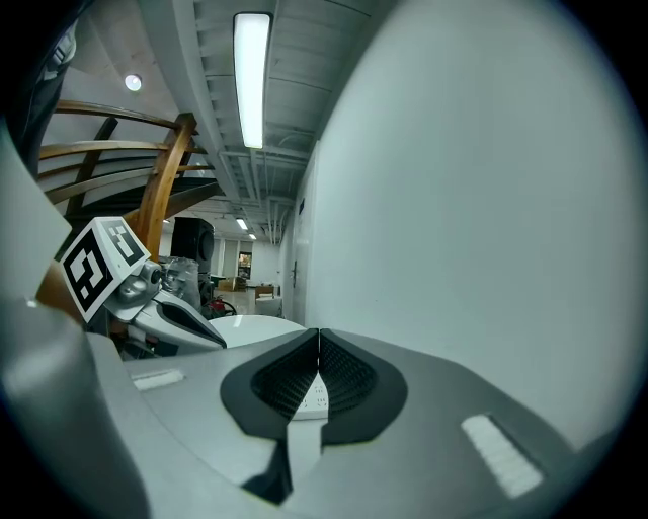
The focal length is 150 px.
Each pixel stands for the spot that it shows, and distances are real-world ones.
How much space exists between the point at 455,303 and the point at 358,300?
0.948 ft

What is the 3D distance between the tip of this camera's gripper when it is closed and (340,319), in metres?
0.497

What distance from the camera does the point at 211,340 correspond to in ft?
0.432

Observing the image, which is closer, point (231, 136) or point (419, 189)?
point (419, 189)

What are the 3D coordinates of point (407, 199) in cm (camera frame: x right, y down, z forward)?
(17.9, -12.2, 29.0)

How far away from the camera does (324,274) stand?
774mm

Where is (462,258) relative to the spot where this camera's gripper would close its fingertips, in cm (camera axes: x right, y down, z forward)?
(21.3, -4.9, 7.4)

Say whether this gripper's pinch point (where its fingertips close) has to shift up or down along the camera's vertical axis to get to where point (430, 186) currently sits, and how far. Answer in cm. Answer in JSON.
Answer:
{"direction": "up", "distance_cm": 18.3}

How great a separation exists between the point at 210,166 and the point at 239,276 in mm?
3368

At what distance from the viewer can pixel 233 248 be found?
4227mm

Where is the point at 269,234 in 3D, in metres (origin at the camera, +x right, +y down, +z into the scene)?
(-1.386, -0.572, 3.856)

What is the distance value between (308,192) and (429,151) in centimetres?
125.0

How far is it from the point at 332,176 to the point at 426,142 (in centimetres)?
58.0

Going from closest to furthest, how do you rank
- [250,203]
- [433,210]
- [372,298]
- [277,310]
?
1. [433,210]
2. [372,298]
3. [250,203]
4. [277,310]

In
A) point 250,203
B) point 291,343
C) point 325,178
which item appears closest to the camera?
point 291,343

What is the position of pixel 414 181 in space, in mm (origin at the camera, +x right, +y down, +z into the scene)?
(188, -153, 268)

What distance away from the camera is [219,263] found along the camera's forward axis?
4.275 m

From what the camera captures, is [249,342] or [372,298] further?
[249,342]

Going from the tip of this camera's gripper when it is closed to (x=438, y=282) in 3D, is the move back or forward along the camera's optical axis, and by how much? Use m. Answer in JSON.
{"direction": "forward", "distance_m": 0.110}

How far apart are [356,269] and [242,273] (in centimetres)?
455.2

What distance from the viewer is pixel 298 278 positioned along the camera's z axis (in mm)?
1570

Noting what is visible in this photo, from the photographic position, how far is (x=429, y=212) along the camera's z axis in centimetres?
23.8

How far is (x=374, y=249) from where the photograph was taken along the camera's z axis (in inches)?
15.77

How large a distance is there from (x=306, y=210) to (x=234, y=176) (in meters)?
1.665

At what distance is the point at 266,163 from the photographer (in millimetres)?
1606

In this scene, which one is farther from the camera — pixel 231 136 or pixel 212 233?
pixel 212 233

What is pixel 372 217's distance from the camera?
1.361 ft
